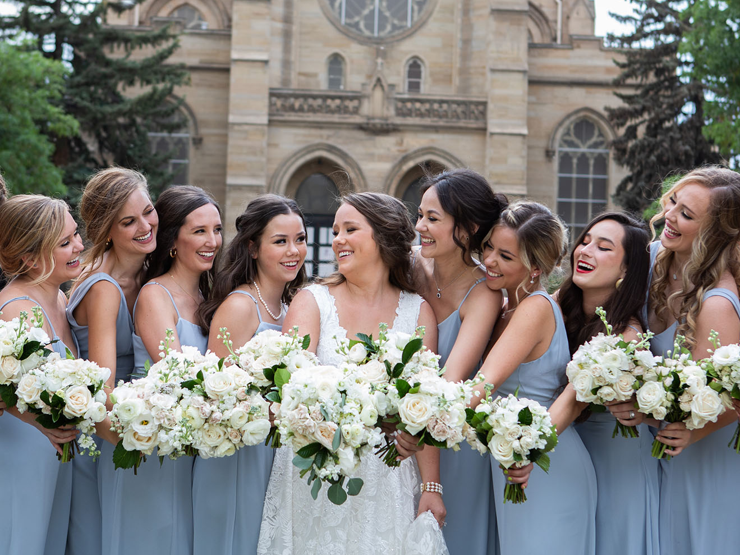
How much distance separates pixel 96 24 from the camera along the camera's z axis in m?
28.9

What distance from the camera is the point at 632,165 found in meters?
29.8

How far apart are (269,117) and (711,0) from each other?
13037mm

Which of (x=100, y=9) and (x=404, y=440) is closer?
(x=404, y=440)

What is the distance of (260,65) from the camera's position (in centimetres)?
2876

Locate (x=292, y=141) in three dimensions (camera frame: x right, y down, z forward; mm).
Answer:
(-2353, -4099, 28815)

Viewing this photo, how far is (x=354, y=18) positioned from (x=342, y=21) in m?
0.42

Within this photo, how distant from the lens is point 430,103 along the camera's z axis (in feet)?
95.7

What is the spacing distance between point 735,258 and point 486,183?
50.8 inches

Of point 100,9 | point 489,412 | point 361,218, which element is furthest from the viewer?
point 100,9

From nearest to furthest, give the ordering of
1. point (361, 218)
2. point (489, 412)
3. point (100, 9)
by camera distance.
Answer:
point (489, 412)
point (361, 218)
point (100, 9)

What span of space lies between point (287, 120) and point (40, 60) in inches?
307

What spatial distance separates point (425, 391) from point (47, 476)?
1898mm

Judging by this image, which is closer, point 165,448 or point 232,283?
point 165,448

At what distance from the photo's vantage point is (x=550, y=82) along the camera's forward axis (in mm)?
31608

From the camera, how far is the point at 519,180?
28.9 meters

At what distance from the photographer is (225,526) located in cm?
446

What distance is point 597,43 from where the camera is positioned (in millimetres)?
31644

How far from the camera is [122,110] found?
2791 cm

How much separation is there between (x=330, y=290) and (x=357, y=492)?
125 cm

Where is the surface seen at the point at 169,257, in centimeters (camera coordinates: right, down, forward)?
(-109, -11, 519)

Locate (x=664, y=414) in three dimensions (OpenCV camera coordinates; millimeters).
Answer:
(1245, 579, 4118)

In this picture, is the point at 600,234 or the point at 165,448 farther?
the point at 600,234
